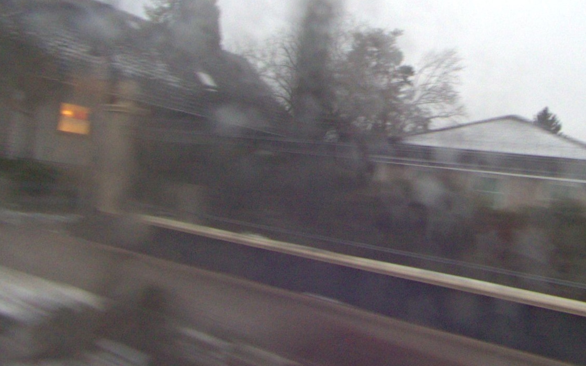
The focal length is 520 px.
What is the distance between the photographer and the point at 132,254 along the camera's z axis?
8200 mm

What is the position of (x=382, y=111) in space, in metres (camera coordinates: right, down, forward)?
(3.50, -2.67, 19.87)

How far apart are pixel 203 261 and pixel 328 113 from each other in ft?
9.37

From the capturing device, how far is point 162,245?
8.07 metres

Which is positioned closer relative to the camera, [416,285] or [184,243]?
[416,285]

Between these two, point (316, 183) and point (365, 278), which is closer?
point (365, 278)

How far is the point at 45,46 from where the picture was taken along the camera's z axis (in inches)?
516

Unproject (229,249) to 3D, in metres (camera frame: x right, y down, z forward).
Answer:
(-0.85, 0.89, 7.30)

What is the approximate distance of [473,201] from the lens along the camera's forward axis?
7.62 meters

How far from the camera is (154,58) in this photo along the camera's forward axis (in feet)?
78.2

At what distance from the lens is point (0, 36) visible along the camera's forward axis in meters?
18.2

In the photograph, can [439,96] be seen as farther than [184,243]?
Yes

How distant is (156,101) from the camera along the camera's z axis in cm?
2062

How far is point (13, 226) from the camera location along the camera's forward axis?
9759mm

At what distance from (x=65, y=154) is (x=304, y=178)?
535 inches

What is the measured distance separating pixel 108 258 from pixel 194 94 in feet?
53.2

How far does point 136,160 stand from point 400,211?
4.66m

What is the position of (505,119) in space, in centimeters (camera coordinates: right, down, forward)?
(860, -248, 1998)

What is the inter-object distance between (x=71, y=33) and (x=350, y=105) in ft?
36.2

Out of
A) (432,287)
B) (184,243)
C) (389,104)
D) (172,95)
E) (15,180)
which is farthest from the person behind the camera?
(172,95)

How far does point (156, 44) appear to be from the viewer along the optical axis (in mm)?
24816

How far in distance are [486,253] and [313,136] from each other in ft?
10.2

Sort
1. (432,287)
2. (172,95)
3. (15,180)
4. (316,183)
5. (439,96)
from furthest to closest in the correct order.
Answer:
(439,96)
(172,95)
(15,180)
(316,183)
(432,287)
